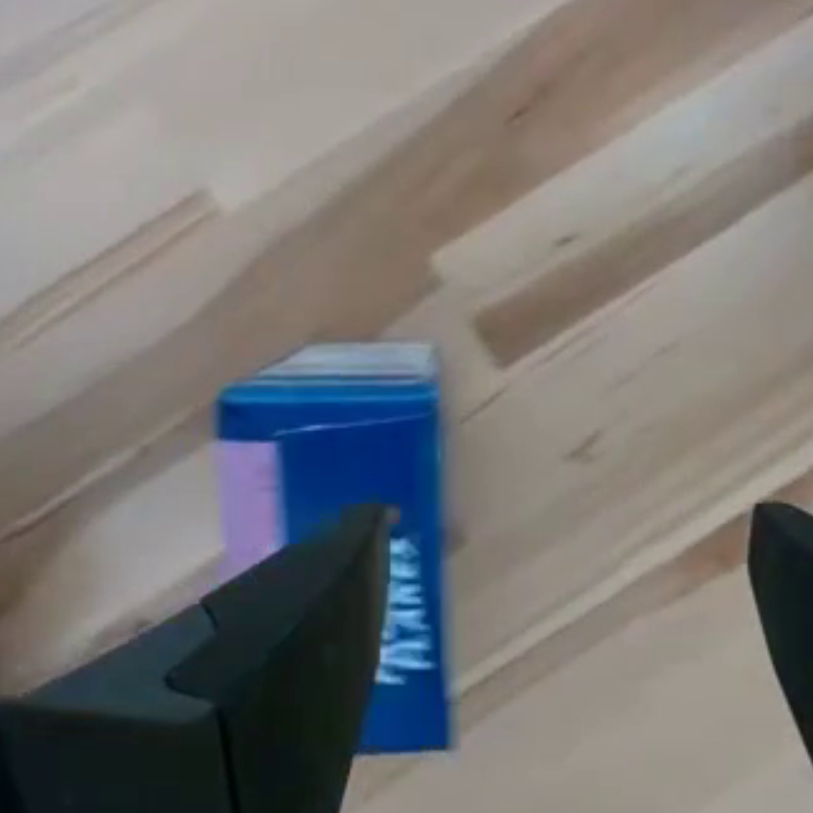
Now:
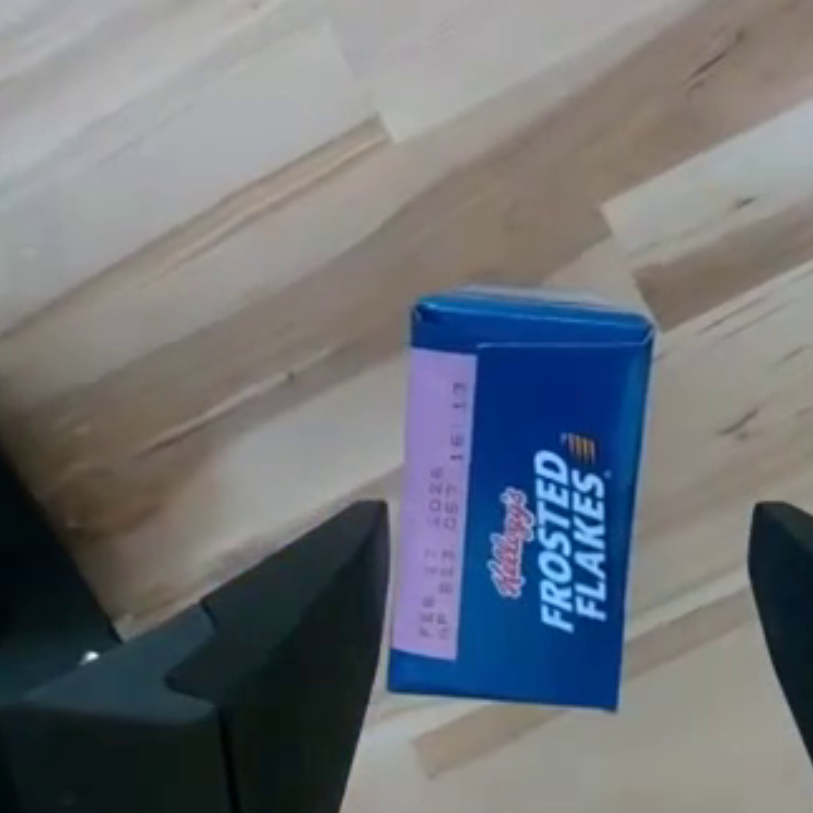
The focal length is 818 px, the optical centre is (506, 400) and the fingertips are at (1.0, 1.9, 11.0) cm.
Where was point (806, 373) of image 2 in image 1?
[640, 393]
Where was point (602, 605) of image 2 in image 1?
[429, 655]
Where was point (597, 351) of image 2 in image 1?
[390, 425]
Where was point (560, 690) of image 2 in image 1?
[400, 738]
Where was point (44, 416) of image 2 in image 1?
out of view
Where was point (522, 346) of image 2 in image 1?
[319, 428]
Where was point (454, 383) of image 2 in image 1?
[261, 470]
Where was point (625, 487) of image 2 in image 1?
[434, 545]
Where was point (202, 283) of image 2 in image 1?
[39, 367]
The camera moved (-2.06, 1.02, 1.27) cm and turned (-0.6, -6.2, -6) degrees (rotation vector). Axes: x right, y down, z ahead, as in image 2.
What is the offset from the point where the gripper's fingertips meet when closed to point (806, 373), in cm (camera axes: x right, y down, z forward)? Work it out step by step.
Match in image 1: (640, 393)
Lens distortion: small
With the camera's turn undone = (640, 393) rotated by (0.6, 6.2, 6) degrees = (733, 403)
Parallax in x = 733 − 806 = -73 px
Pixels from centre = 733 − 506 = 227 px
Depth = (focal length × move right − pixels from centre × move ahead) / parallax = (818 × (-2.06) − 227 × 1.27) / (-73) = (-1685.08 − 288.29) / (-73) = -1973.37 / (-73) = 27.0 cm
Right of the camera = (x − centre x) × depth / focal length = (806 − 506) × 27.0 / 818 = 9.9 cm
Down from the camera = (y − centre y) × depth / focal length = (373 − 400) × 27.0 / 818 = -0.9 cm
From the fingertips = (right, down, depth) − fingertips = (9.9, -0.9, 27.0) − (1.0, 1.9, 11.0) = (8.9, -2.8, 16.0) cm
Would closing now pinch that exact spot? no
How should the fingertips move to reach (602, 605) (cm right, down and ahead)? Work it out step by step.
Match in image 1: (429, 655)
Lens distortion: small
With the camera's turn undone = (429, 655) rotated by (0.6, 6.2, 6) degrees = (492, 639)
Parallax in x = 492 − 602 = -110 px
Pixels from centre = 492 − 506 = -14 px
Depth = (focal length × move right − pixels from centre × move ahead) / parallax = (818 × (-2.06) − (-14) × 1.27) / (-110) = (-1685.08 − (-17.78)) / (-110) = -1667.3 / (-110) = 15.2 cm
Right of the camera = (x − centre x) × depth / focal length = (602 − 506) × 15.2 / 818 = 1.8 cm
Down from the camera = (y − centre y) × depth / focal length = (605 − 400) × 15.2 / 818 = 3.8 cm
From the fingertips = (right, down, depth) − fingertips = (1.8, 3.8, 15.2) − (1.0, 1.9, 11.0) = (0.8, 1.9, 4.2) cm
Would closing now pinch that exact spot? no
